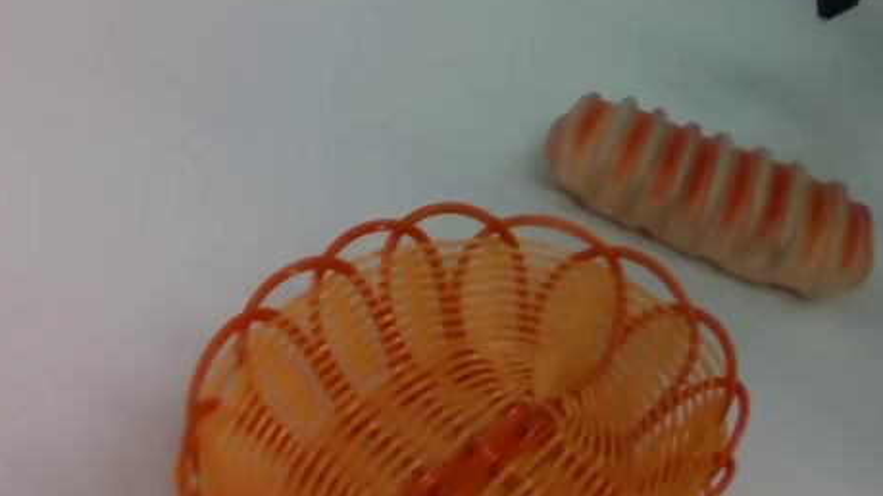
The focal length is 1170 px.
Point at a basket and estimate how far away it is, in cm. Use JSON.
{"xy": [462, 452], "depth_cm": 33.6}
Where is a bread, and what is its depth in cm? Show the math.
Pixel: (708, 193)
Opposite edges: (548, 130), (872, 264)
Apparent size = sqrt((872 - 548)^2 + (264 - 130)^2) = 351 px
Real size ≈ 14.2 cm
Distance from the camera = focal length * real size / apparent size = 1170 * 14.2 / 351 = 47.3 cm
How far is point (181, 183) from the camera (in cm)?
40.8
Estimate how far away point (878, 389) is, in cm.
44.6
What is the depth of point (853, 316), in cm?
48.0
